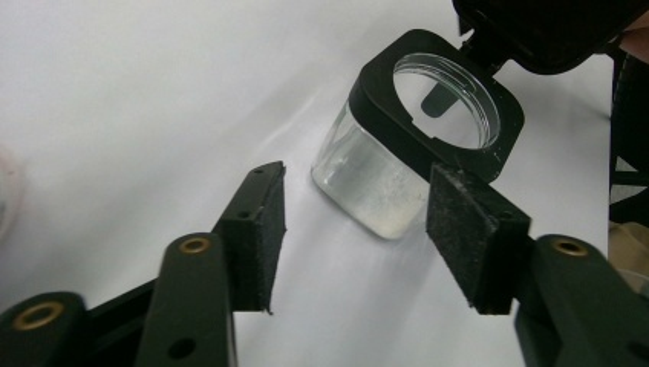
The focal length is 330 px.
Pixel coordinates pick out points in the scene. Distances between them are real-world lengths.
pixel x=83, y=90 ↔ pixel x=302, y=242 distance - 6 inches
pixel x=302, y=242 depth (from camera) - 7 inches
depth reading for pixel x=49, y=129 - 7 inches
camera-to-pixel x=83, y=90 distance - 7 inches
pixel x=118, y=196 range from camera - 7 inches
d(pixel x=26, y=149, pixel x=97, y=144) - 1 inch
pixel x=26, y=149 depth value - 6 inches
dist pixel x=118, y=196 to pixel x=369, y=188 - 5 inches
